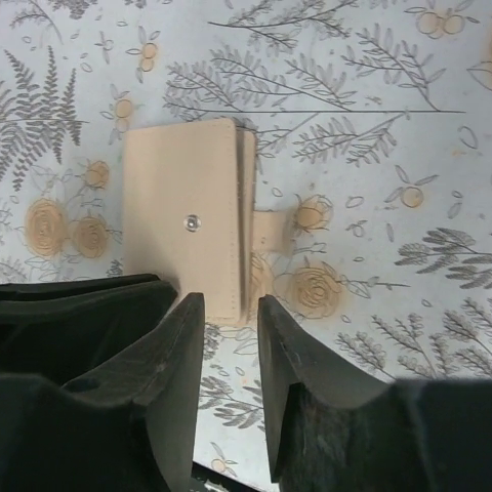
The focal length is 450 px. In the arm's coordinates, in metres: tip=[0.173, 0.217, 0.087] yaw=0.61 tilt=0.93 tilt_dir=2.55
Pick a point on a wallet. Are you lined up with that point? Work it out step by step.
Wallet: pixel (197, 231)
Going straight down, the gripper lands at: (304, 282)
Gap right in the image ≈ -0.054 m
Gap up in the image ≈ 0.026 m
Image right, in the arm's axes = (cos(yaw), sin(yaw)) = (cos(0.61), sin(0.61)) = (0.820, 0.573)
Image up, in the arm's axes = (-sin(yaw), cos(yaw)) = (-0.573, 0.820)
Move = gap right × image right + gap up × image up = -0.054 × (0.820, 0.573) + 0.026 × (-0.573, 0.820) = (-0.059, -0.010) m
Target = tip + move = (0.173, 0.217) + (-0.059, -0.010) = (0.114, 0.207) m
Length of the move = √((-0.059)² + (-0.010)²) = 0.060 m
Lined up (within 0.02 m)? 0.060 ≥ 0.02, so no
